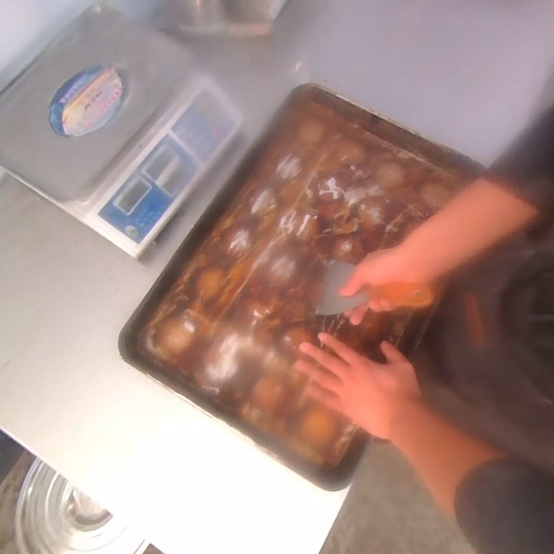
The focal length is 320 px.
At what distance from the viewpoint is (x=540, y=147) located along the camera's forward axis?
1.108ft

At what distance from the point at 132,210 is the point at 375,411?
1.602 ft

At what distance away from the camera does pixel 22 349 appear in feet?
1.732

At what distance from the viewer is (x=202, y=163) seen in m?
0.590

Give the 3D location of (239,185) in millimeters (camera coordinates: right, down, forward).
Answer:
(-72, -176, 616)

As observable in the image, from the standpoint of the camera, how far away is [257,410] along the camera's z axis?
519 millimetres

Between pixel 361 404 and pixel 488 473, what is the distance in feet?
0.718

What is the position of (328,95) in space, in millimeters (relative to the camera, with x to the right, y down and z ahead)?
(101, -359, 635)

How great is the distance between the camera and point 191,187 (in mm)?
587

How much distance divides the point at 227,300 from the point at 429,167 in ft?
1.526

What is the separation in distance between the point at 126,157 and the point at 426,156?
21.38 inches

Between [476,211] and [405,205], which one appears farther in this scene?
[405,205]

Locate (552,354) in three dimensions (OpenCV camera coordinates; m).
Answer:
(0.263, 0.074, 0.307)

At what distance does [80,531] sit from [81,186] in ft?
2.865

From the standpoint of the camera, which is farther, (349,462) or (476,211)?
(349,462)

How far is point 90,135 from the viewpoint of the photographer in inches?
20.32

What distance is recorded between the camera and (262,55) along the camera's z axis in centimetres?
71.0

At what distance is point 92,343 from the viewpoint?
55.9 cm

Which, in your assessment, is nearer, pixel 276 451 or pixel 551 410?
pixel 551 410

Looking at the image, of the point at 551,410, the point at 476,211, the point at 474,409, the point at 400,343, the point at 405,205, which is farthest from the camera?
the point at 405,205

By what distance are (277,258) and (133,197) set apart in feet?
0.862

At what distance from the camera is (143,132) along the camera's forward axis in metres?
0.524

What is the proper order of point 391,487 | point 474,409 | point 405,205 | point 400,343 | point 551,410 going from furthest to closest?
point 391,487, point 405,205, point 400,343, point 474,409, point 551,410
